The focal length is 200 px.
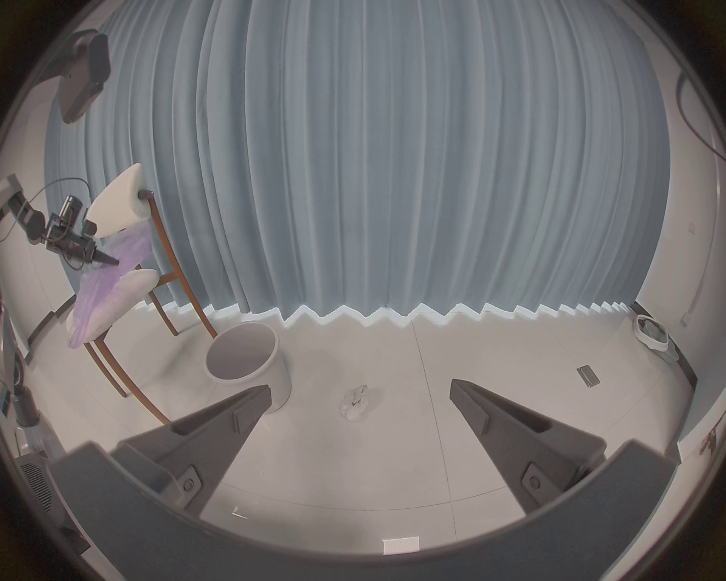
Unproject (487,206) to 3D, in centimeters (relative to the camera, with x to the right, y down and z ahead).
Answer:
(50.0, -34.3, 66.0)

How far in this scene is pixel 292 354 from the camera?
0.769 metres

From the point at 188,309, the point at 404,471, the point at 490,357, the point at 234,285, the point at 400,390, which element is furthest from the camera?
the point at 188,309

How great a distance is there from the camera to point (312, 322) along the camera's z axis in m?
0.936

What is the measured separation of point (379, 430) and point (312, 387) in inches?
10.71

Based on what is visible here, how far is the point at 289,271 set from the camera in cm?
86.6

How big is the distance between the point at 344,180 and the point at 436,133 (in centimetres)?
37.7

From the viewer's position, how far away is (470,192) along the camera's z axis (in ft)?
2.011

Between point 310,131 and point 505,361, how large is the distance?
1.145 m

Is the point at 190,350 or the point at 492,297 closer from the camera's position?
the point at 190,350

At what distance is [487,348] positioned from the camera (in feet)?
2.497

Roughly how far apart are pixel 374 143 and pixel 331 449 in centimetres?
96.8

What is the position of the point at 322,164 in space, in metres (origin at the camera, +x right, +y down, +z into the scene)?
(-0.142, -0.469, 0.631)

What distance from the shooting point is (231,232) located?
0.705 m

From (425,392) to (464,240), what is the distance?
587 millimetres

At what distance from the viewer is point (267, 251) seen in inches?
28.38

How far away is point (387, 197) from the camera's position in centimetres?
70.0

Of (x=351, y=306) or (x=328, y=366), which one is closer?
(x=328, y=366)

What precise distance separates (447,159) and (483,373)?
0.821m

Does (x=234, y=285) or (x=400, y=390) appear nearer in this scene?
(x=400, y=390)

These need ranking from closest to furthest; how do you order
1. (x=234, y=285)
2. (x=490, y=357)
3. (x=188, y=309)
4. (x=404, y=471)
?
(x=404, y=471) → (x=490, y=357) → (x=234, y=285) → (x=188, y=309)

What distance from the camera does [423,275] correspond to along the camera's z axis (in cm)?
86.3

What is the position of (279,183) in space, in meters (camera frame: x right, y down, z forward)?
(-0.325, -0.433, 0.678)
